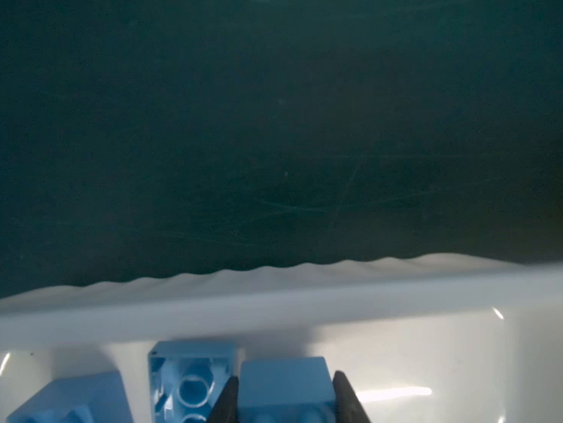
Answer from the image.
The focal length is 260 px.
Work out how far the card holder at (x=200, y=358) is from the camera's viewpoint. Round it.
not in frame
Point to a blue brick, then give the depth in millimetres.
(x=285, y=382), 78 millimeters
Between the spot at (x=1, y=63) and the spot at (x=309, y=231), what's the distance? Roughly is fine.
~130 millimeters
